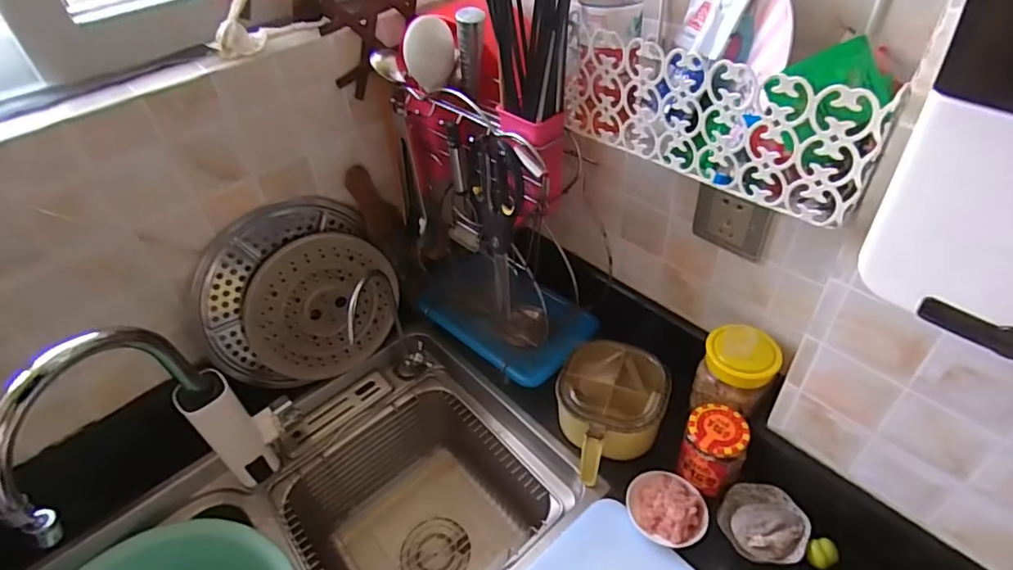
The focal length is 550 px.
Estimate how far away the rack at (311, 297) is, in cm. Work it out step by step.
Endpoints: (241, 308), (397, 308)
Physical size ≈ 23.4 cm
Apparent size = 397 - 241 = 156 px
Distance = focal length × physical size / apparent size = 550 × 23.4 / 156 = 82.5 cm
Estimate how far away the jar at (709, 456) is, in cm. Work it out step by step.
Endpoints: (726, 405), (703, 495)
Physical size ≈ 11.0 cm
Apparent size = √((726 - 703)² + (495 - 405)²) = 93 px
Distance = focal length × physical size / apparent size = 550 × 11.0 / 93 = 65.1 cm
